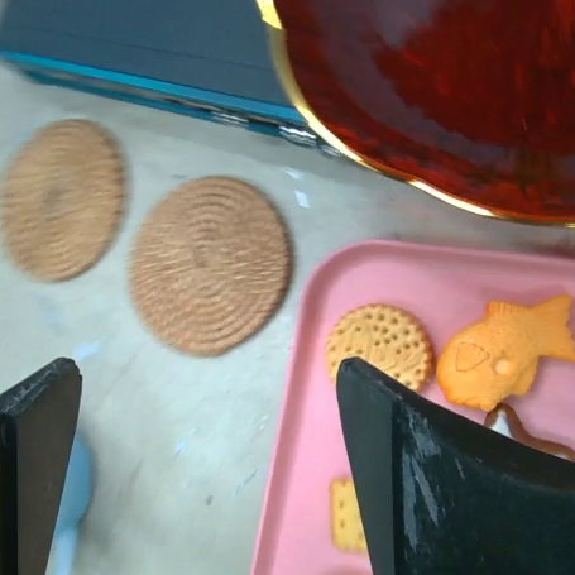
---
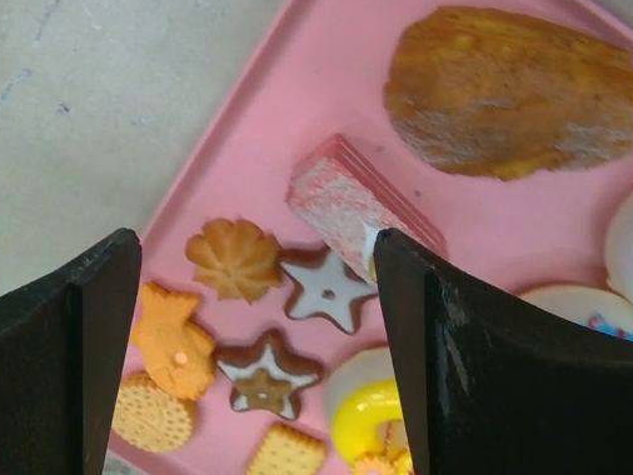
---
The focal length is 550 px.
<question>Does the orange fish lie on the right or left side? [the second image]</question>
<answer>left</answer>
